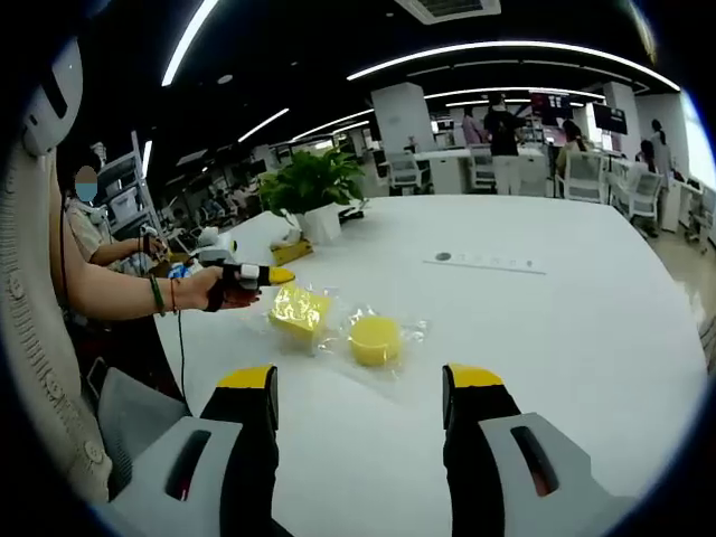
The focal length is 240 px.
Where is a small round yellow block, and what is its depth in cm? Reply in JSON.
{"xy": [374, 335], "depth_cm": 33.1}
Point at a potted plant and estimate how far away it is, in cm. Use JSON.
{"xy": [304, 190], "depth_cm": 64.4}
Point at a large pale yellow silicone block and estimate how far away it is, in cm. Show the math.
Pixel: (299, 312)
Edge pixels: (274, 301), (324, 323)
Apparent size = √((324 − 274)² + (323 − 301)²) = 55 px
Physical size ≈ 9.7 cm
Depth = focal length × physical size ÷ apparent size = 240 × 9.7 ÷ 55 = 42.3 cm
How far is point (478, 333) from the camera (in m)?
0.32
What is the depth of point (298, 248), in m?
0.74
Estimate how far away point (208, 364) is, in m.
0.39
